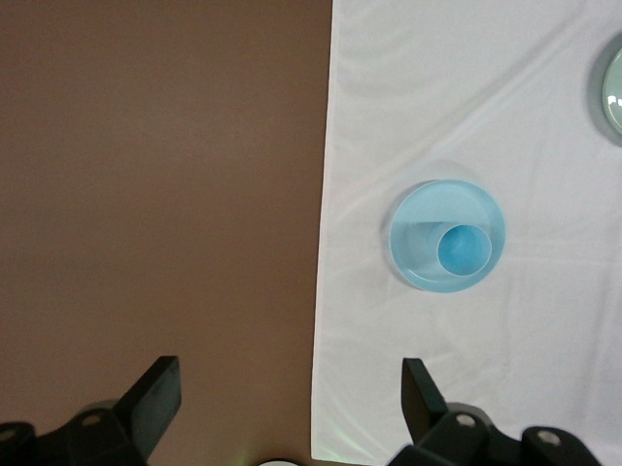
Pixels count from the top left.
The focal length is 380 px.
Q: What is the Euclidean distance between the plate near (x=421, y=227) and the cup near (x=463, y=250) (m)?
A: 0.073m
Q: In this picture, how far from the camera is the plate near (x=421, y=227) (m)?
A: 0.606m
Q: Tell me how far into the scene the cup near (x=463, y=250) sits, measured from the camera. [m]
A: 0.575m
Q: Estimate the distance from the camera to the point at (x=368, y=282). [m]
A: 0.629m
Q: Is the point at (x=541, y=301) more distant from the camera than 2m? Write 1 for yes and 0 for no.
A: 0
